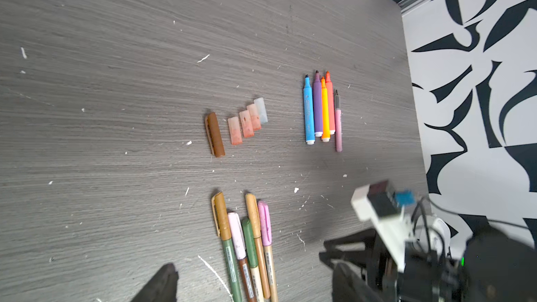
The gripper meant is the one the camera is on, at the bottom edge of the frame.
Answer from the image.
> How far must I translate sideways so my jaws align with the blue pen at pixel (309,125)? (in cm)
10.7 cm to the right
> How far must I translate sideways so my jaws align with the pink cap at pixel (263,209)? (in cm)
1.9 cm to the right
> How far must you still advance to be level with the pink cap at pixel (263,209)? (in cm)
about 19.8 cm
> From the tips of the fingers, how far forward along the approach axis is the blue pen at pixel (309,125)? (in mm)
about 322 mm
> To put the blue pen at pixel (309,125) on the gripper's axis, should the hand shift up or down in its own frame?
down
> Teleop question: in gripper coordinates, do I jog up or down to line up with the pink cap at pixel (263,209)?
down
